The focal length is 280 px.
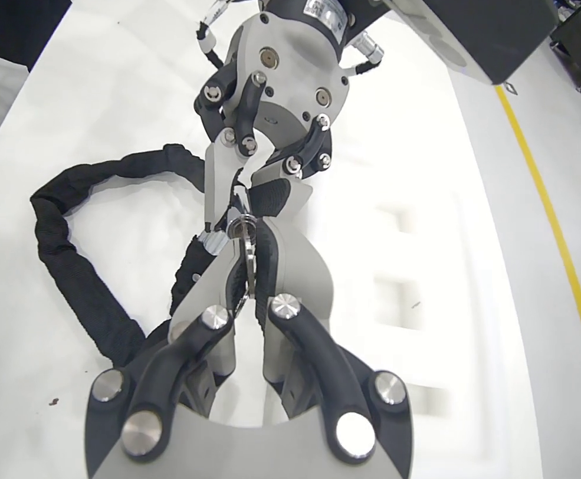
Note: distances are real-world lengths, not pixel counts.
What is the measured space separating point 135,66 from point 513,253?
1.652m

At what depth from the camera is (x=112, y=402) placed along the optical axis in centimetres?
6.1

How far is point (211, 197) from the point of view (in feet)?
0.484

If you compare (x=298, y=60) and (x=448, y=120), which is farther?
(x=448, y=120)

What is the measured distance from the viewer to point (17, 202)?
21.9 centimetres

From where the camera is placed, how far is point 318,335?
0.245 feet

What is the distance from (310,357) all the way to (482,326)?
0.280 meters

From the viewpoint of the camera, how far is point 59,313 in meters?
0.203

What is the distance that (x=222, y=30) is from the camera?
0.381 m

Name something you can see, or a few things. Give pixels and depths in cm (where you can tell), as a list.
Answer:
- keyhole [240,228]
- silver key [248,260]: 10.8 cm

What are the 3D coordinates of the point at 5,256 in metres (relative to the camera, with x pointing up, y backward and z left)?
(-0.015, -0.202, 0.239)

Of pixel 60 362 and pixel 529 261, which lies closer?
pixel 60 362

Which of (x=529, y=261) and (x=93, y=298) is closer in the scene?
(x=93, y=298)

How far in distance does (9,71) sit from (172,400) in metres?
1.324

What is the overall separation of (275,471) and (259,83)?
0.154 metres

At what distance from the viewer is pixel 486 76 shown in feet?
0.362

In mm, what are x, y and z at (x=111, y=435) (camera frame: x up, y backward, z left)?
(-44, -56, 40)

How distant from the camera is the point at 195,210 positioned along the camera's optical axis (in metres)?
0.272
